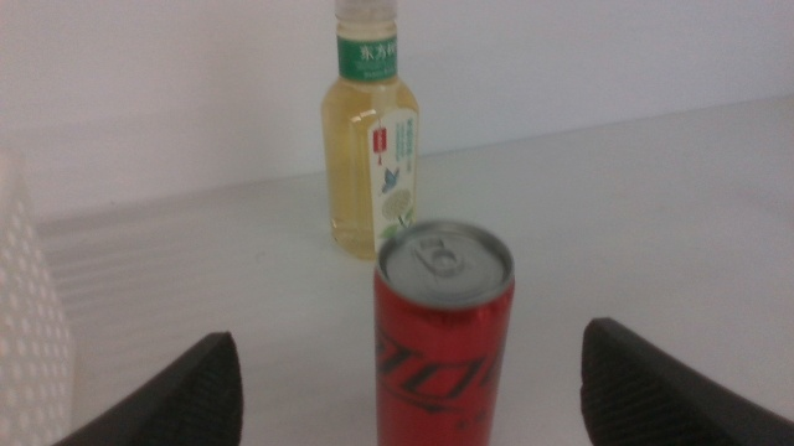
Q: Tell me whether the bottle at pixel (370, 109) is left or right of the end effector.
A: left
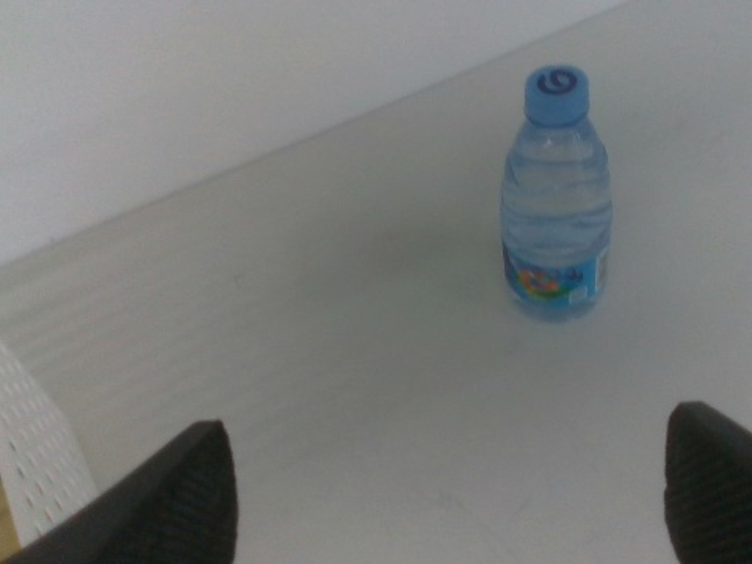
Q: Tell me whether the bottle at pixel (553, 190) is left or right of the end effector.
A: right
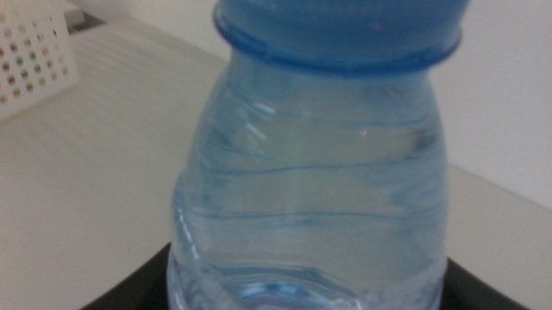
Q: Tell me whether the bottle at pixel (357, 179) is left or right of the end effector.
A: right
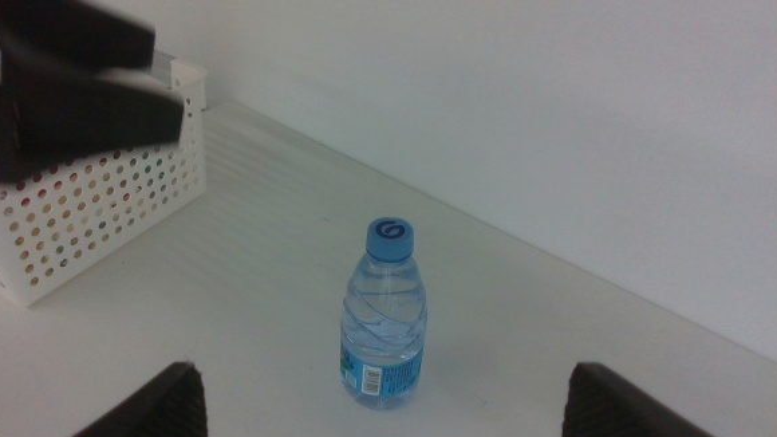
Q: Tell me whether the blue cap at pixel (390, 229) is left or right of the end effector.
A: right
